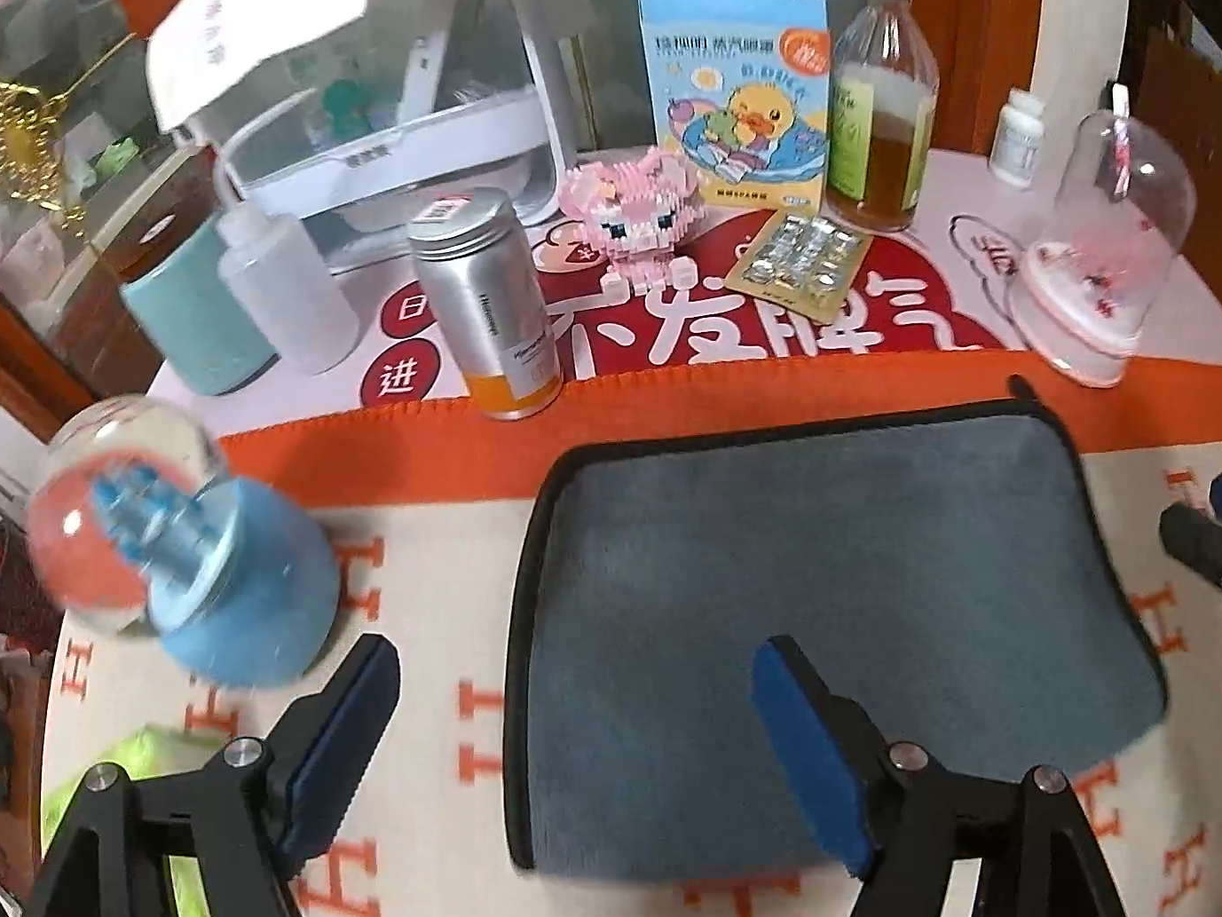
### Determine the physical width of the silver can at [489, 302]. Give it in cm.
5.0

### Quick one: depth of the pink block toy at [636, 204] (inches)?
10.7

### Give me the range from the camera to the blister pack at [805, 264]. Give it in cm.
30.6

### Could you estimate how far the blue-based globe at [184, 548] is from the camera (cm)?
18.0

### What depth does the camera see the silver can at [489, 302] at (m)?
0.228

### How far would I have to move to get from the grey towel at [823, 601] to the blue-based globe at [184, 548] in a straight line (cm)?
26.0

